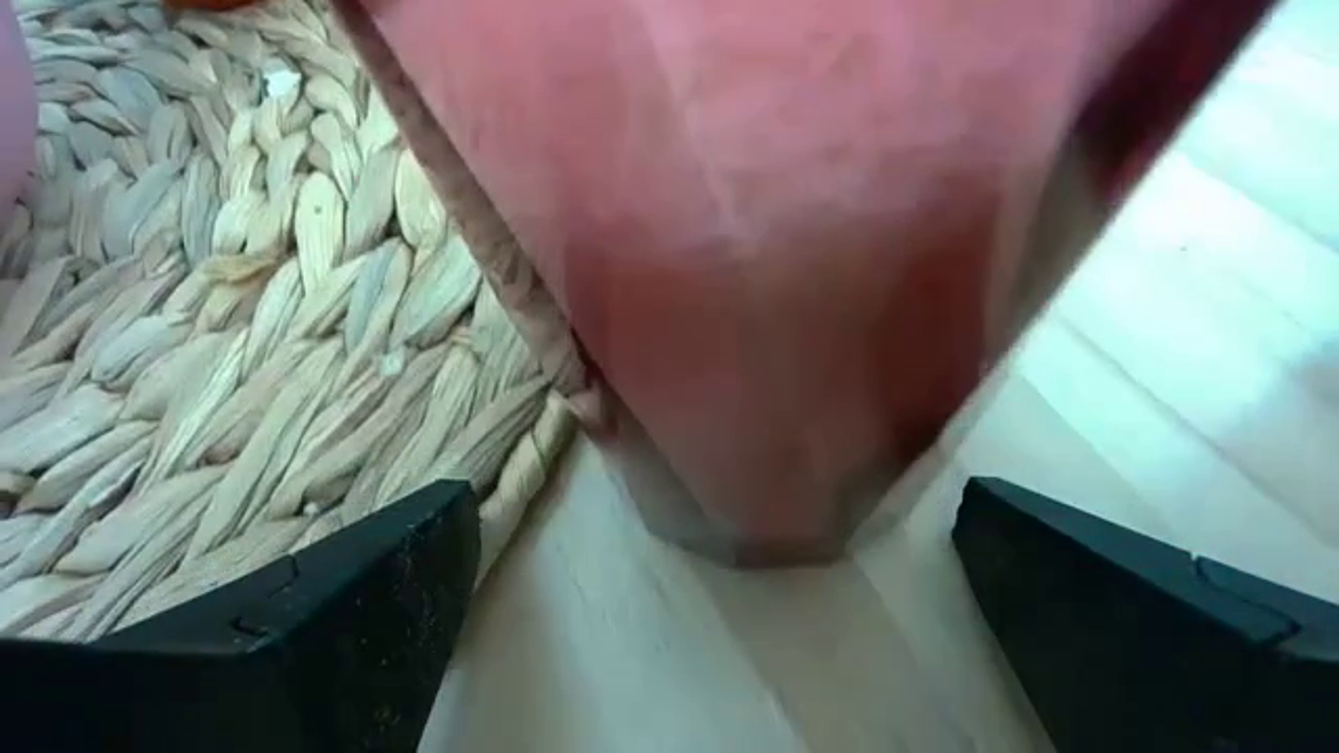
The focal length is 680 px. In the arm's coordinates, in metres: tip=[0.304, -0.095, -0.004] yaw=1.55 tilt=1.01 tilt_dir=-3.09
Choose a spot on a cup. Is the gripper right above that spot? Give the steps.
Cup: pixel (775, 272)
Where the gripper would land: (732, 504)
Offset right in the picture ~ 0.006 m
Offset up in the picture ~ -0.007 m (measured parallel to the ground, though from here the point appears above the landing spot)
Picture right, in the arm's axes = (cos(yaw), sin(yaw)) = (cos(1.55), sin(1.55)) = (0.021, 1.000)
Picture up, in the arm's axes = (-sin(yaw), cos(yaw)) = (-1.000, 0.021)
Move = offset right * picture right + offset up * picture up = 0.006 * (0.021, 1.000) + (-0.007) * (-1.000, 0.021) = (0.007, 0.006) m
Goal = tip + move = (0.304, -0.095) + (0.007, 0.006) = (0.311, -0.089) m
Distance to move = sqrt(0.007**2 + 0.006**2) = 0.009 m
Lined up (within 0.02 m)? 0.009 < 0.02, so yes
